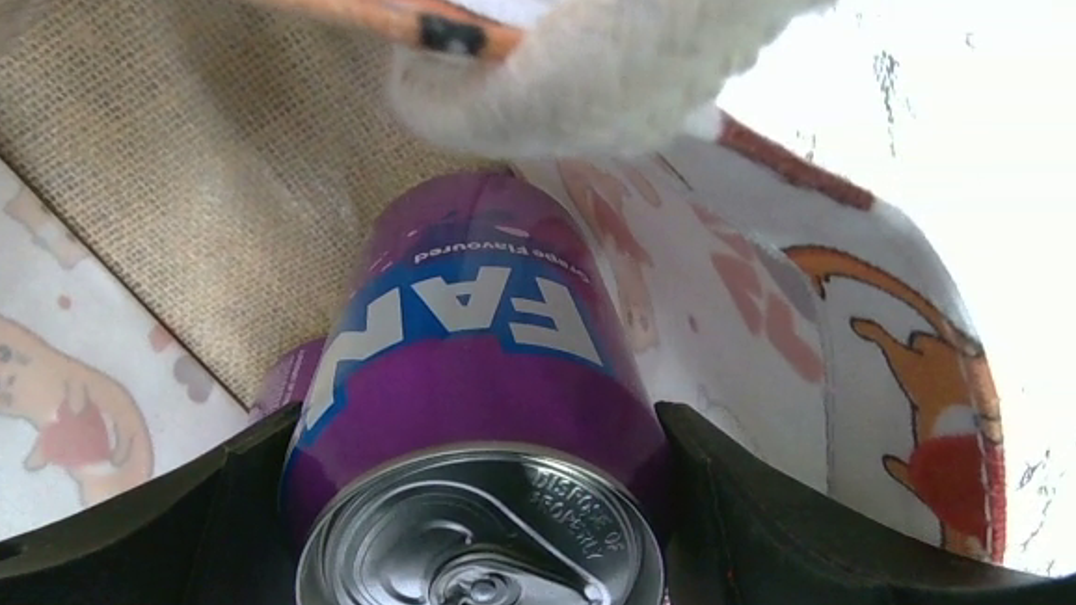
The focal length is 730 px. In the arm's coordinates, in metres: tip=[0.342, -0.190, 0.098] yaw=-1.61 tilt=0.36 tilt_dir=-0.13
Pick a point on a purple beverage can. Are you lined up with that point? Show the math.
Purple beverage can: pixel (475, 473)
Spot straight below the gripper: (487, 420)
Error right in the image ~ -0.002 m
Error up in the image ~ 0.022 m, ignoring height (the point only appears below the landing spot because of the viewpoint)
Image right, in the arm's axes = (cos(yaw), sin(yaw)) = (cos(-1.61), sin(-1.61)) = (-0.039, -0.999)
Image up, in the arm's axes = (-sin(yaw), cos(yaw)) = (0.999, -0.039)
Move = error right * image right + error up * image up = -0.002 * (-0.039, -0.999) + 0.022 * (0.999, -0.039) = (0.022, 0.001) m
Goal = tip + move = (0.342, -0.190) + (0.022, 0.001) = (0.364, -0.189) m
Length of the move = sqrt(0.022**2 + 0.001**2) = 0.022 m
Lined up (within 0.02 m)? 0.022 >= 0.02, so no
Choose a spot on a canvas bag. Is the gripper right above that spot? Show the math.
Canvas bag: pixel (190, 123)
Spot straight below the gripper: (487, 420)
Error right in the image ~ -0.077 m
Error up in the image ~ 0.042 m
Image right, in the arm's axes = (cos(yaw), sin(yaw)) = (cos(-1.61), sin(-1.61)) = (-0.039, -0.999)
Image up, in the arm's axes = (-sin(yaw), cos(yaw)) = (0.999, -0.039)
Move = error right * image right + error up * image up = -0.077 * (-0.039, -0.999) + 0.042 * (0.999, -0.039) = (0.045, 0.075) m
Goal = tip + move = (0.342, -0.190) + (0.045, 0.075) = (0.387, -0.115) m
Length of the move = sqrt(0.045**2 + 0.075**2) = 0.087 m
Lined up (within 0.02 m)? 0.087 >= 0.02, so no
